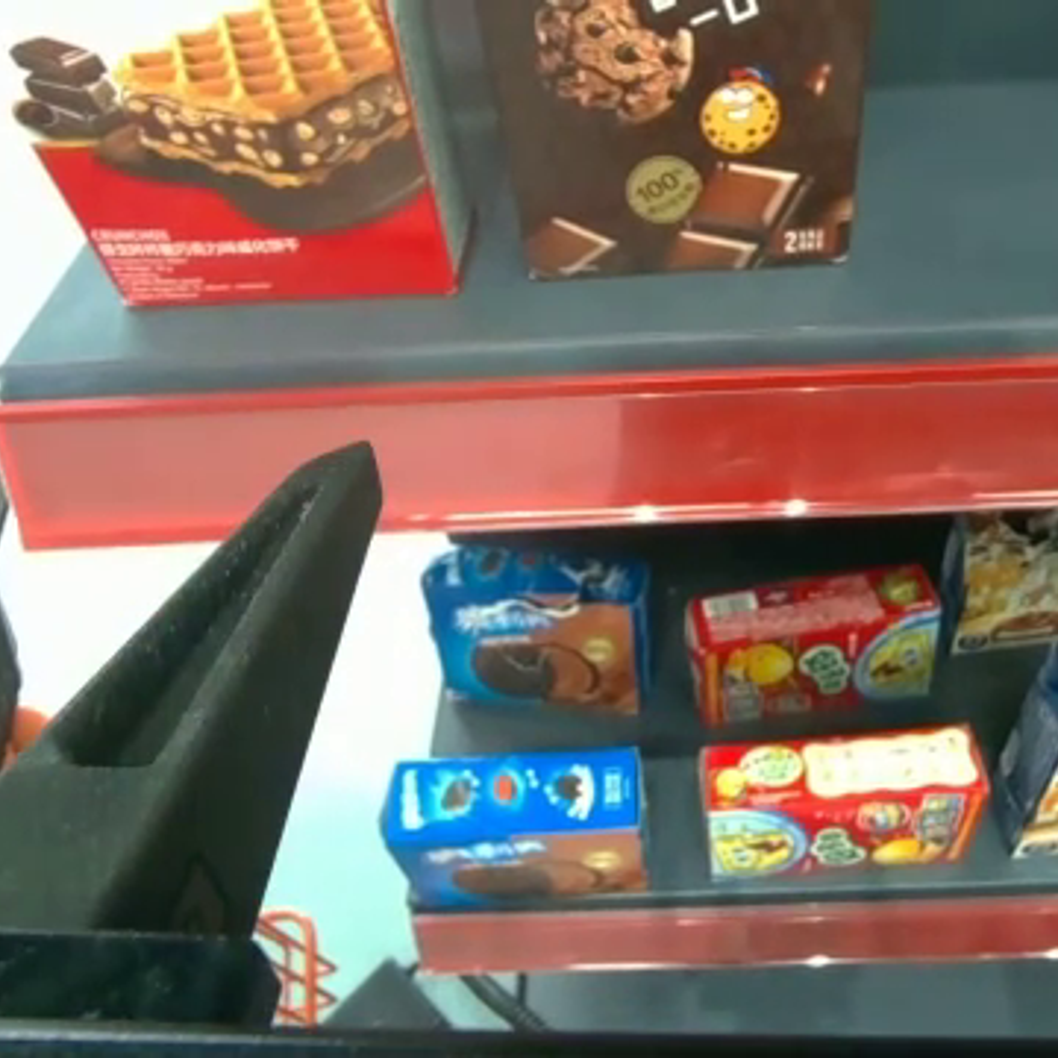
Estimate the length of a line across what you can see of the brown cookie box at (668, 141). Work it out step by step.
Actual size ~ 8.5 cm
Opposite edges: (504, 141), (859, 141)
Size in the image = 859 - 504 = 355 px
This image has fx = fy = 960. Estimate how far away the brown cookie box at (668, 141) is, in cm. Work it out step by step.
Depth = focal length * actual size / size in the image = 960 * 8.5 / 355 = 23.0 cm
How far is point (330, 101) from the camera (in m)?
0.219
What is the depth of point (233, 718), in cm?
8.7
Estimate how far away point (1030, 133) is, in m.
0.303
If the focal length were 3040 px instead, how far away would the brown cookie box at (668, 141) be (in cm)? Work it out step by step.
Depth = focal length * actual size / size in the image = 3040 * 8.5 / 355 = 72.8 cm
